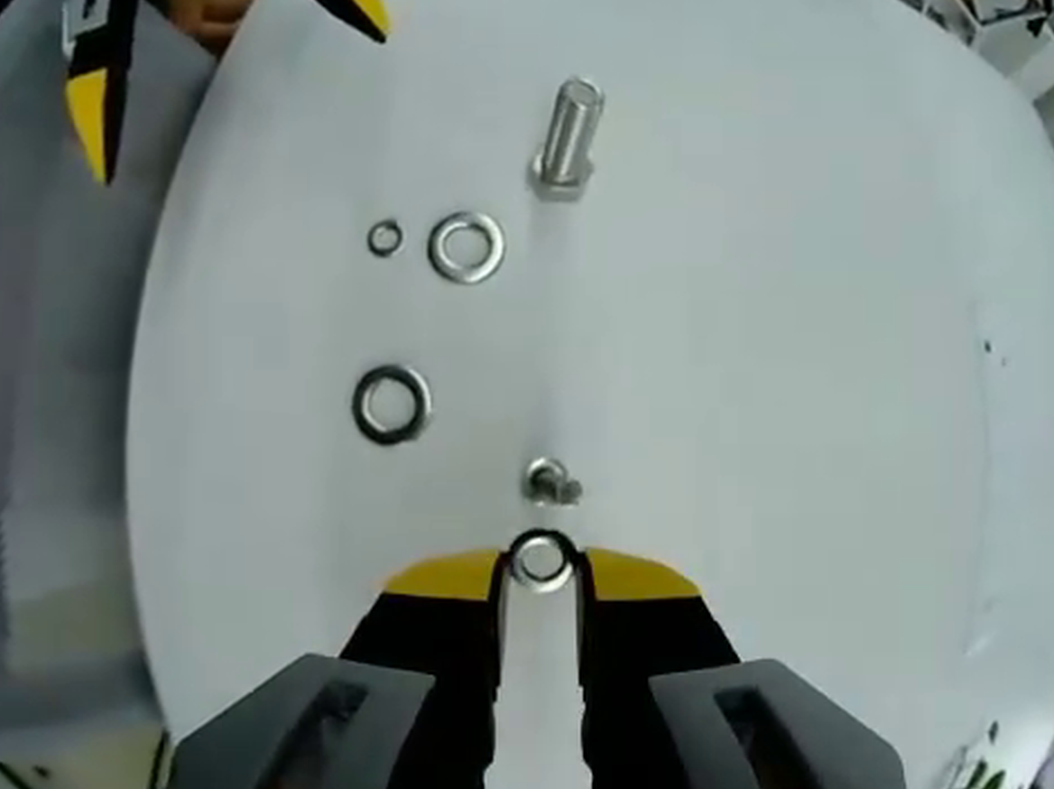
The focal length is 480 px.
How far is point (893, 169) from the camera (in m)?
0.271
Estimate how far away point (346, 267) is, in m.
0.219
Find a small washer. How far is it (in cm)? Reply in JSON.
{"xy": [467, 220], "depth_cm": 22.8}
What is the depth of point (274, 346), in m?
0.208
